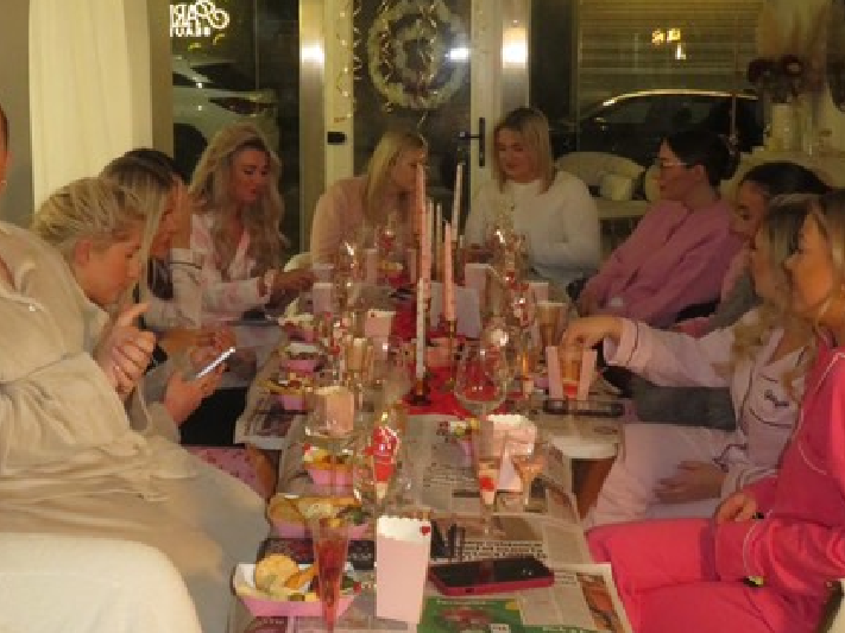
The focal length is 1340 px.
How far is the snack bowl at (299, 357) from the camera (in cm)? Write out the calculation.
Endpoints: (282, 356), (320, 356)
Actual size ≈ 9.8 cm
Size in the image = 320 − 282 = 38 px
Depth = focal length × actual size / size in the image = 1340 × 9.8 / 38 = 345.6 cm
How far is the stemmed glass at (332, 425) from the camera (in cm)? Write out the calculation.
Endpoints: (330, 371), (327, 493)
Actual size ≈ 23.5 cm
Size in the image = √((330 − 327)² + (493 − 371)²) = 122 px
Depth = focal length × actual size / size in the image = 1340 × 23.5 / 122 = 258.1 cm
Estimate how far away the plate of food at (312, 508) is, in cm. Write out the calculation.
Endpoints: (266, 514), (370, 515)
Actual size ≈ 16.3 cm
Size in the image = √((370 − 266)² + (515 − 514)²) = 104 px
Depth = focal length × actual size / size in the image = 1340 × 16.3 / 104 = 210.0 cm
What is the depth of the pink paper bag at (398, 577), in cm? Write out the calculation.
Endpoints: (404, 516), (398, 621)
Actual size ≈ 14.0 cm
Size in the image = √((404 − 398)² + (621 − 516)²) = 105 px
Depth = focal length × actual size / size in the image = 1340 × 14.0 / 105 = 178.7 cm
